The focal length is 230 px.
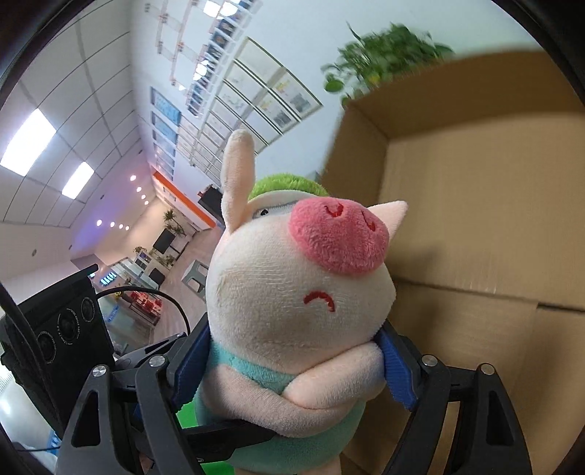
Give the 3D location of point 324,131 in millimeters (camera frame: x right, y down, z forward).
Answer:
(207, -768, 1270)

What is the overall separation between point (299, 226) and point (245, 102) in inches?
69.07

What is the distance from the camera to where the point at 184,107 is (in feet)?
6.02

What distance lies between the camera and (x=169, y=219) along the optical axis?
527.9 cm

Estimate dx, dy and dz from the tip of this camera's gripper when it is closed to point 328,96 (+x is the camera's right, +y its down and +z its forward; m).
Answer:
(0.205, -0.896, 0.881)

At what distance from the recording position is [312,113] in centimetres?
119.2

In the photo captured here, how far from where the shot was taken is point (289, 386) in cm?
8.3

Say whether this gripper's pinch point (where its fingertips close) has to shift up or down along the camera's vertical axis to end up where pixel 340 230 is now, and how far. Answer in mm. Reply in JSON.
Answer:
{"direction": "up", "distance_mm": 45}

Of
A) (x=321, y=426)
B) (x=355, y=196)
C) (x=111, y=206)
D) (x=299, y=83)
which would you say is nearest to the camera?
(x=321, y=426)

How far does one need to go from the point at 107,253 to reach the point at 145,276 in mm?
1341

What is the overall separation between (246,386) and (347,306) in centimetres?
5.4

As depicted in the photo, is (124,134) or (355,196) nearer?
(355,196)

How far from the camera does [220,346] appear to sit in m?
0.09

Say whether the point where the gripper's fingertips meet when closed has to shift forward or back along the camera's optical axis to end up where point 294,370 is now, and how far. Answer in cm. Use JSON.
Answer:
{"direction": "back", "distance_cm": 4.4}

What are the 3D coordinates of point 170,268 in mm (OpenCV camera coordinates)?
(-3242, 410, 5413)

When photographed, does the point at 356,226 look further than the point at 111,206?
No

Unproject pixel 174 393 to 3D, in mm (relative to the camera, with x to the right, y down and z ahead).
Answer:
(-42, 50, 61)

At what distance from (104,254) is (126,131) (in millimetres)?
3510

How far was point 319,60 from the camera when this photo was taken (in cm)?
82.0

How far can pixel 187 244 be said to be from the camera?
17.997ft

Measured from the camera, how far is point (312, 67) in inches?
34.80

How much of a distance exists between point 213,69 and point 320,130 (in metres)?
0.96

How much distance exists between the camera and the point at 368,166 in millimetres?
264

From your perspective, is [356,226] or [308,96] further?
[308,96]

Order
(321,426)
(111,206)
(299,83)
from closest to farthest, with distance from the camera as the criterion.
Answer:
(321,426)
(299,83)
(111,206)

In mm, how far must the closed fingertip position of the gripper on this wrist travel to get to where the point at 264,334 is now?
48

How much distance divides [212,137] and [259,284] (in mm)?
2491
